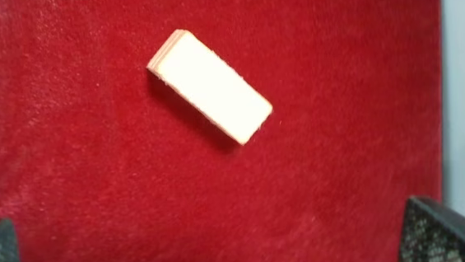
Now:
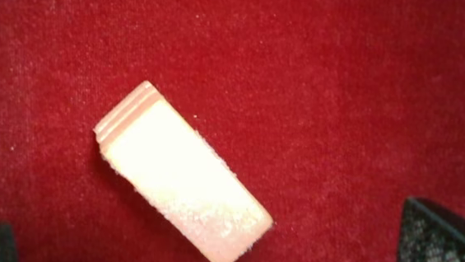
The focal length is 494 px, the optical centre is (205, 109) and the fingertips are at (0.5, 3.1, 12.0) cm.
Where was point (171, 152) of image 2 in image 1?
[198, 65]
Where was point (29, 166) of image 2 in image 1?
[109, 96]
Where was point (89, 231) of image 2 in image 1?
[152, 137]
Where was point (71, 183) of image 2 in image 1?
[136, 105]
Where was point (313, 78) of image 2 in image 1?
[290, 14]
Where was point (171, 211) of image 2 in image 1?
[203, 104]
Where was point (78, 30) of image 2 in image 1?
[128, 2]
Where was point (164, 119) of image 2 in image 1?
[192, 45]
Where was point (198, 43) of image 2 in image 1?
[207, 0]
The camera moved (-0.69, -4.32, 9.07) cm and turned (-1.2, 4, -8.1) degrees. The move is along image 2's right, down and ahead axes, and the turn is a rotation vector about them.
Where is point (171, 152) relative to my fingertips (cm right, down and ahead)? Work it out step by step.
Match in image 1: (198, 65)
Lens distortion: small
Corrected for the turn = (198, 65) rotated by (1.2, -4, 8.1) degrees = (171, 51)
Disparity in y = 51 - 152 = -101 px
Pixels from centre = 51 - 109 = -58 px
Depth = (focal length · move down - pixels from centre · move ahead) / disparity = (494 · (-4.32) - (-58) · 9.07) / (-101) = (-2134.08 - (-526.06)) / (-101) = -1608.02 / (-101) = 15.9 cm
Right of the camera = (x - centre x) · depth / focal length = (171 - 205) · 15.9 / 494 = -1.1 cm
Down from the camera = (y - centre y) · depth / focal length = (152 - 109) · 15.9 / 494 = 1.4 cm
Offset = (right, down, depth) - fingertips = (-1.1, 1.4, 15.9) - (0.5, 3.1, 12.0) = (-1.6, -1.7, 3.9) cm
Is that point where the fingertips would close? no
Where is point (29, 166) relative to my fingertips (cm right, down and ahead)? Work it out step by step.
Match in image 1: (109, 96)
Lens distortion: small
Corrected for the turn = (109, 96) rotated by (1.2, -4, 8.1) degrees = (76, 69)
Disparity in y = 69 - 166 = -97 px
Pixels from centre = 69 - 109 = -40 px
Depth = (focal length · move down - pixels from centre · move ahead) / disparity = (494 · (-4.32) - (-40) · 9.07) / (-97) = (-2134.08 - (-362.8)) / (-97) = -1771.28 / (-97) = 18.3 cm
Right of the camera = (x - centre x) · depth / focal length = (29 - 205) · 18.3 / 494 = -6.5 cm
Down from the camera = (y - centre y) · depth / focal length = (166 - 109) · 18.3 / 494 = 2.1 cm
Offset = (right, down, depth) - fingertips = (-6.5, 2.1, 18.3) - (0.5, 3.1, 12.0) = (-7.0, -1.0, 6.3) cm
Is that point where the fingertips would close? no
